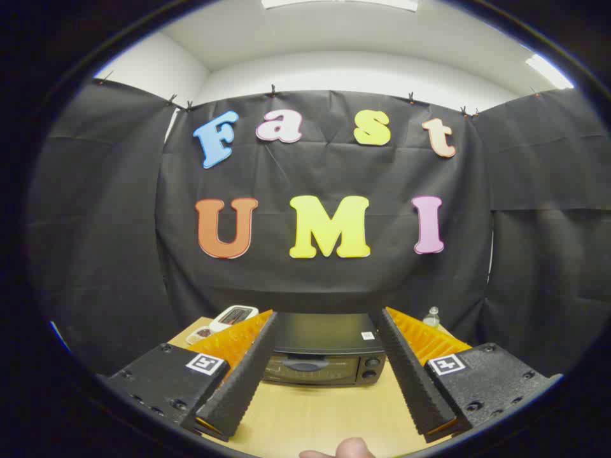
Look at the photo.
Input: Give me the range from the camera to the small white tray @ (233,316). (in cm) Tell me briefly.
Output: Maybe 63.0 centimeters.
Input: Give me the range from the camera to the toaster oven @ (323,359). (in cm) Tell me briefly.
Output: Maybe 37.6 centimeters.
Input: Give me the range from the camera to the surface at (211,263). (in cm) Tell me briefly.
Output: Maybe 88.9 centimeters.
